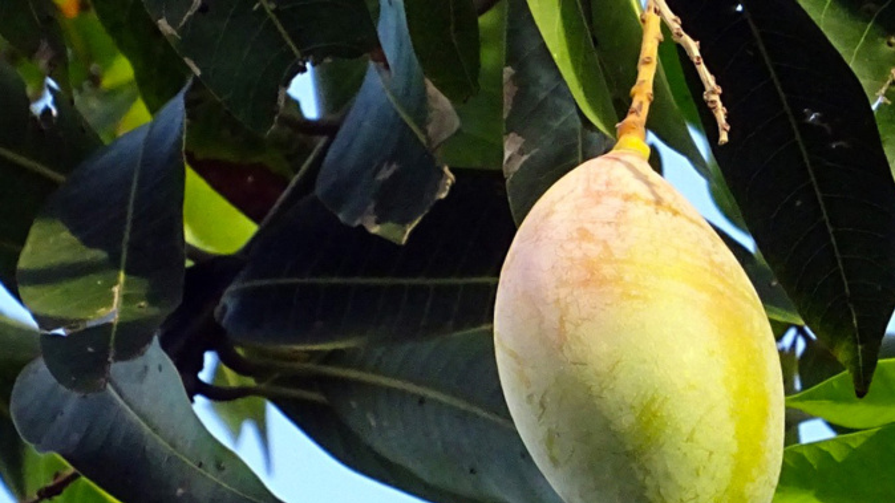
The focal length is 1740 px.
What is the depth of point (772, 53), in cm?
53.5
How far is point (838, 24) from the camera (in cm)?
50.5
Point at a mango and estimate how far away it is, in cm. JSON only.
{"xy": [642, 364], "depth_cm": 43.5}
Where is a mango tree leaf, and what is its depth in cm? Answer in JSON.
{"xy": [430, 426], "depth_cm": 67.4}
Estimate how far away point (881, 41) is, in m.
0.50
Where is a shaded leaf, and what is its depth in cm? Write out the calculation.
Location: (110, 252)
Endpoints: (65, 385), (179, 96)
Span in pixels = sqrt((179 - 65)**2 + (385 - 96)**2) = 311 px
Actual span ~ 10.5 cm
Distance = focal length * actual span / span in pixels = 1740 * 10.5 / 311 = 58.7 cm
